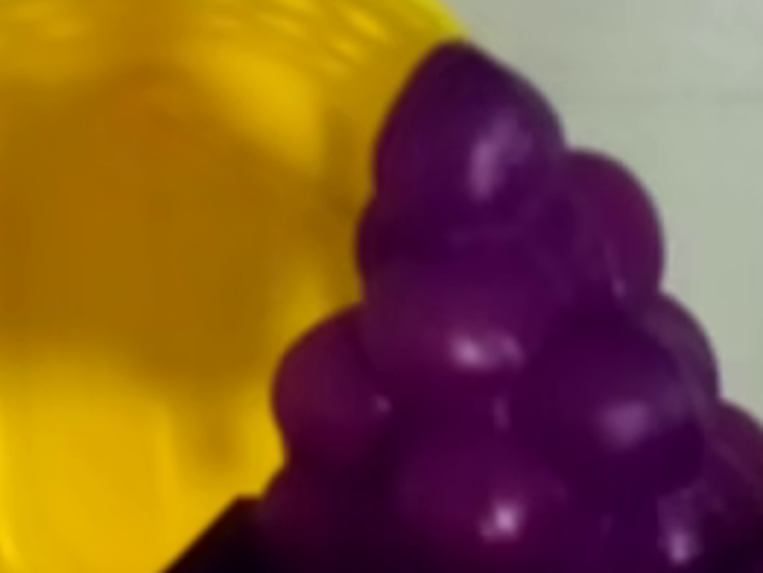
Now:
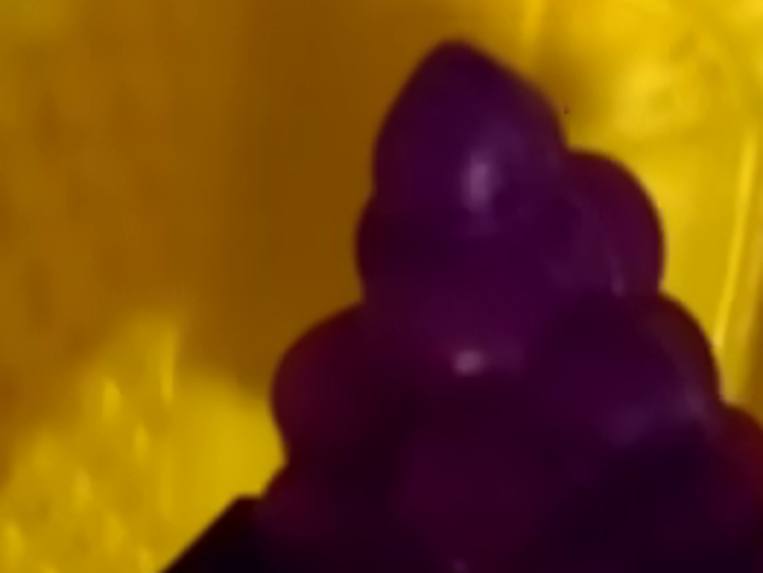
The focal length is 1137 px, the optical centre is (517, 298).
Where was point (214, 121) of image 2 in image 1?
out of view
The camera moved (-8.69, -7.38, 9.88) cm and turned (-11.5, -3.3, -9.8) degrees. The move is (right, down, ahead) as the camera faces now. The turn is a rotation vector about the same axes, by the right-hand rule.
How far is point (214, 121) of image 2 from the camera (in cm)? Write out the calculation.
Match in image 1: out of view, so can't triangulate
Estimated depth: about 23.2 cm
